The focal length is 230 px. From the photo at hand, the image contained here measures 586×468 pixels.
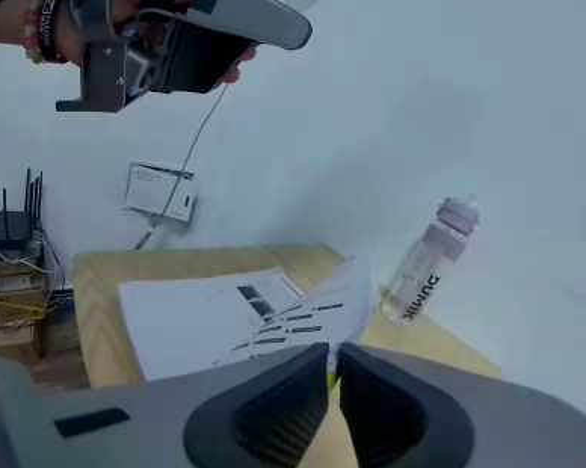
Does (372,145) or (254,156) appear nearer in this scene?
(372,145)

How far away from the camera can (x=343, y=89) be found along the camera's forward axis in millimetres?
679

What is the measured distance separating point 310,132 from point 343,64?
0.28 m

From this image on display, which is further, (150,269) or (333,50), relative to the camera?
(333,50)

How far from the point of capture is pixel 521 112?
1.111 ft

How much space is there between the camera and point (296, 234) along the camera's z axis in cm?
80.0

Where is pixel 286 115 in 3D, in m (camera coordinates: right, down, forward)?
(-0.038, -0.464, 0.843)

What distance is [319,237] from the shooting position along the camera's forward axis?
737 millimetres

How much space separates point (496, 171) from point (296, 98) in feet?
2.40

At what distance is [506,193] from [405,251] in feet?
0.97

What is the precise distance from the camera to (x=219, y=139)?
106.3 centimetres

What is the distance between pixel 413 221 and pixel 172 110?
40.82 inches

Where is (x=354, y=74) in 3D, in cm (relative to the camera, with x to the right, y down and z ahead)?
(18.7, -53.8, 65.1)

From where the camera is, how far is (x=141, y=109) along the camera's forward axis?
0.81 m

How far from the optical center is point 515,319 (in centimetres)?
36.2

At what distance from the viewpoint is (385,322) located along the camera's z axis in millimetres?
431

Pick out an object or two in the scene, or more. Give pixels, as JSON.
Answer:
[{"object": "clear bottle", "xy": [431, 267]}]

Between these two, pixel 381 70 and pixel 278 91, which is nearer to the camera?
pixel 381 70
